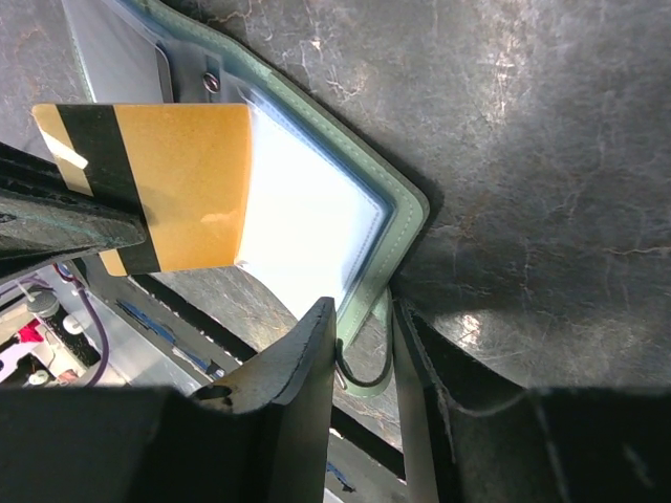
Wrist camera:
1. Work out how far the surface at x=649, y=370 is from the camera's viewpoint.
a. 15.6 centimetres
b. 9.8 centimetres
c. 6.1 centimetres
b
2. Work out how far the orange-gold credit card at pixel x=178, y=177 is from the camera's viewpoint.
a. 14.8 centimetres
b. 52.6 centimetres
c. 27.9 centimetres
a
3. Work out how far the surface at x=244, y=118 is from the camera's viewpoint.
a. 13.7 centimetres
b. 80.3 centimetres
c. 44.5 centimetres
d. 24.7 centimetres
a
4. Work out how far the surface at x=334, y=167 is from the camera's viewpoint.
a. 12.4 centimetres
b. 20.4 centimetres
a
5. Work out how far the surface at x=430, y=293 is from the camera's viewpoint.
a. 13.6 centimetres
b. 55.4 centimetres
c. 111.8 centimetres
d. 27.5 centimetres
a
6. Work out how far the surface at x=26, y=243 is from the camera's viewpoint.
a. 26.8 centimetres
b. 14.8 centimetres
b
